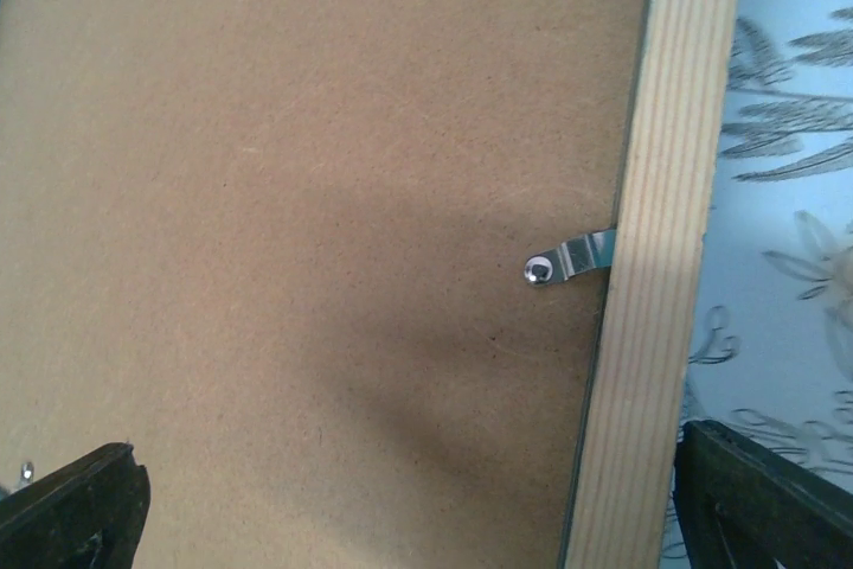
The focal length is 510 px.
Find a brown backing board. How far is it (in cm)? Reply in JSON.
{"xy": [273, 180], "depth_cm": 15.6}
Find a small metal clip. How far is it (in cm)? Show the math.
Position in the image: (583, 254)
Opposite edges: (523, 274), (614, 245)
Span in the image = √((614 − 523)² + (274 − 245)²) = 96 px
Physical span ≈ 2.0 cm
Distance = focal length × physical span ÷ span in the image = 510 × 2.0 ÷ 96 = 10.6 cm
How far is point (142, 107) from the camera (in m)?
0.193
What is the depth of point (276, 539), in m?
0.140
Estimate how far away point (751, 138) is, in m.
0.104
